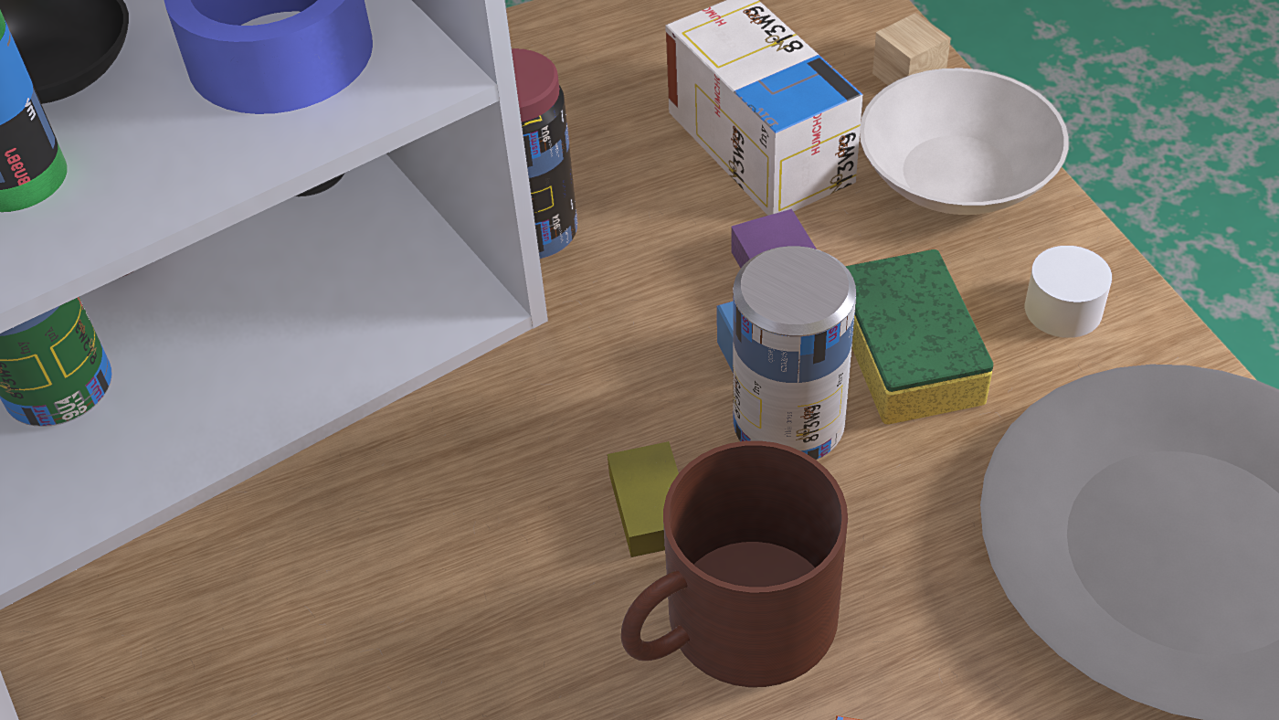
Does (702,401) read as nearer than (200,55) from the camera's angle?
No

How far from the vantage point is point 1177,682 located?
2.607ft

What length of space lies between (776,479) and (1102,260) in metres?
0.28

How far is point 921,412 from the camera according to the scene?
36.38 inches

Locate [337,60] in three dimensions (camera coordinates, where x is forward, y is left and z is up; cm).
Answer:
(83.2, 16.1, 15.9)

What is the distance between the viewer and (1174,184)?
2334mm

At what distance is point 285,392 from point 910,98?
1.535 ft

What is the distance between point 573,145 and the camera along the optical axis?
1.10 meters

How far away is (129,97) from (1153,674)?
24.48 inches

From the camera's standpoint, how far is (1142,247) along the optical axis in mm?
2252

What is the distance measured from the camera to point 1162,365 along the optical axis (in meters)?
0.92

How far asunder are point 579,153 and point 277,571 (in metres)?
0.38

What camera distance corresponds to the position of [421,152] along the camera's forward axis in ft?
3.34

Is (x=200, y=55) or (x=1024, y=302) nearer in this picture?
(x=200, y=55)

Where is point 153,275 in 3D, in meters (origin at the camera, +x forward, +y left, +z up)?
(1.022, 0.318, 0.055)

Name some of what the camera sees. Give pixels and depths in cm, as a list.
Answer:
- block (642,493): 87.9 cm
- cube (909,49): 109.7 cm

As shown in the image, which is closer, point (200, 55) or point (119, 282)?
point (200, 55)

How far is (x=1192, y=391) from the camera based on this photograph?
0.91 meters
